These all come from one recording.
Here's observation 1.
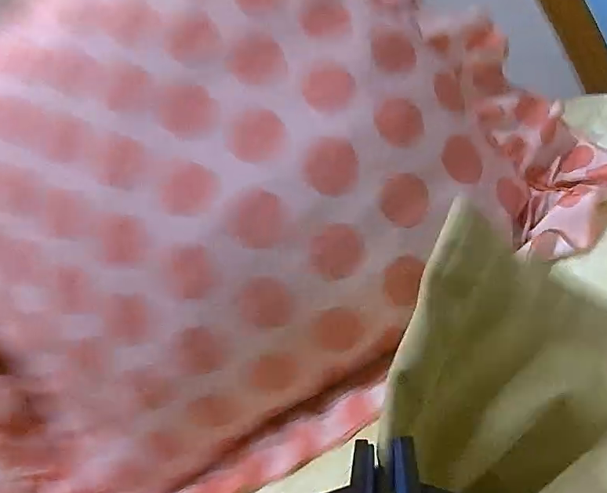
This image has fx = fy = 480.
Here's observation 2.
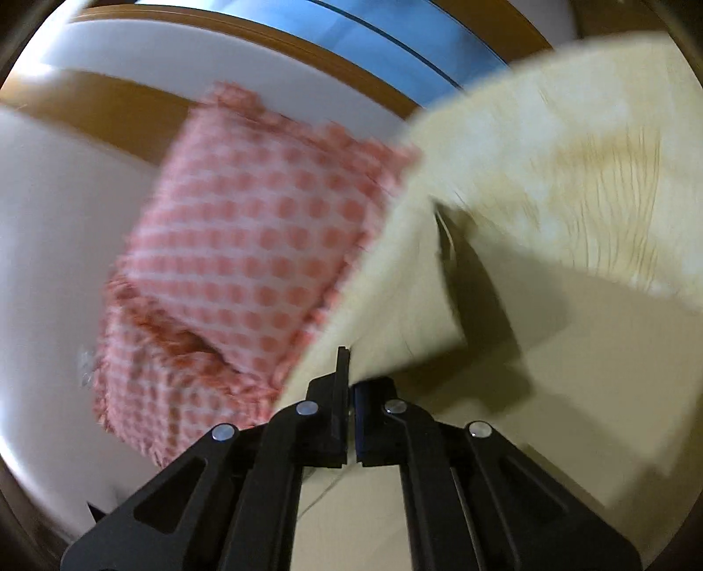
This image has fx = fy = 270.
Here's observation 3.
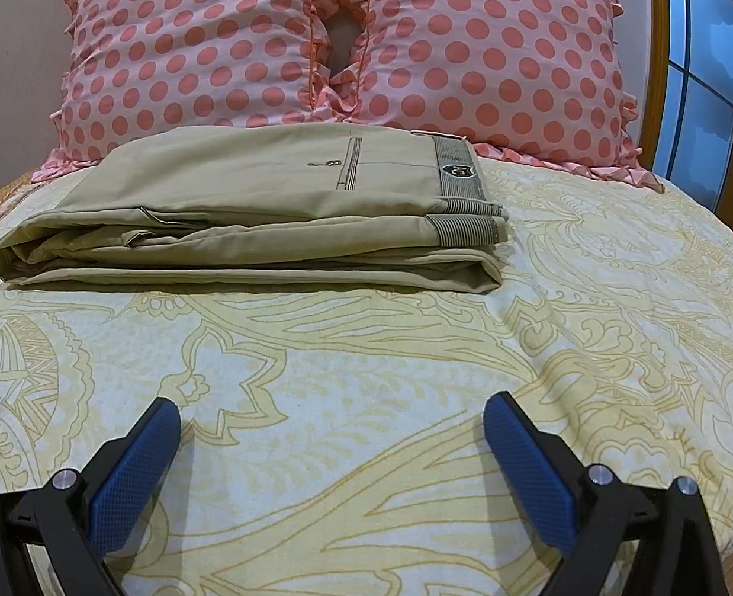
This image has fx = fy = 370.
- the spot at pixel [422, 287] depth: 0.154 m
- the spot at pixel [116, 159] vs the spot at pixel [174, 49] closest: The spot at pixel [116, 159]
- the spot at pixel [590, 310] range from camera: 0.142 m
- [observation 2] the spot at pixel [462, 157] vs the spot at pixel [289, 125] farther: The spot at pixel [289, 125]
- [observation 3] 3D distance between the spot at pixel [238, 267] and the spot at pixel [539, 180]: 0.280 m
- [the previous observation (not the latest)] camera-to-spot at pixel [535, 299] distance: 0.095 m
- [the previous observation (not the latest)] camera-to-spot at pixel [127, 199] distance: 0.355 m
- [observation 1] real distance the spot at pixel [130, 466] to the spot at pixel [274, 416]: 0.090 m
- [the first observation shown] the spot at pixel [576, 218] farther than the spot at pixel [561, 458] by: 0.072 m
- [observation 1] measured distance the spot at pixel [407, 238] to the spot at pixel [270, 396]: 0.089 m
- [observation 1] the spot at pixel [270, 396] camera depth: 0.203 m
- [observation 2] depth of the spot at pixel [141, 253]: 0.337 m
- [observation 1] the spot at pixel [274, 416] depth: 0.210 m
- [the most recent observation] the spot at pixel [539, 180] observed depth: 0.300 m
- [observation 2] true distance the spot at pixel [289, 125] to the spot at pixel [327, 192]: 0.132 m
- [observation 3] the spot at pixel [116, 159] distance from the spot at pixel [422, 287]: 0.241 m
